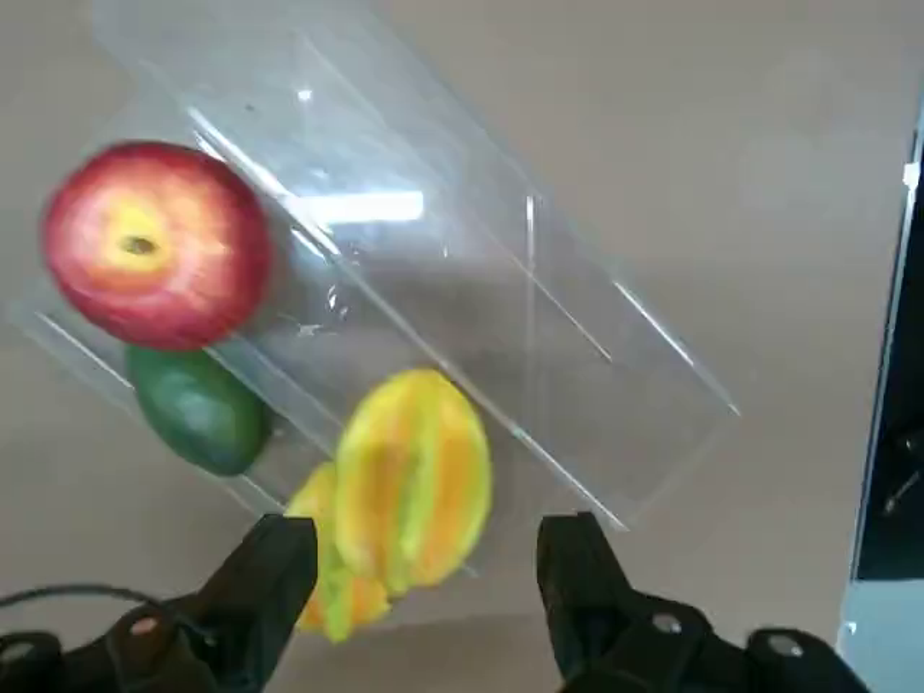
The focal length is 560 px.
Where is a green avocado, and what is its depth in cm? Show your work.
Pixel: (212, 422)
Opposite edges: (128, 346), (254, 458)
Span in the image = √((254 - 128)² + (458 - 346)²) = 169 px
Real span ≈ 8.7 cm
Depth = focal length · real span / span in the image = 560 · 8.7 / 169 = 28.8 cm
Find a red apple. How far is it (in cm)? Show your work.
Pixel: (155, 237)
Opposite edges: (87, 318), (233, 172)
Span in the image = √((233 - 87)² + (318 - 172)²) = 206 px
Real span ≈ 7.5 cm
Depth = focal length · real span / span in the image = 560 · 7.5 / 206 = 20.4 cm
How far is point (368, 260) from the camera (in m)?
0.36
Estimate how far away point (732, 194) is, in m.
0.38
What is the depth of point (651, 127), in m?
0.37
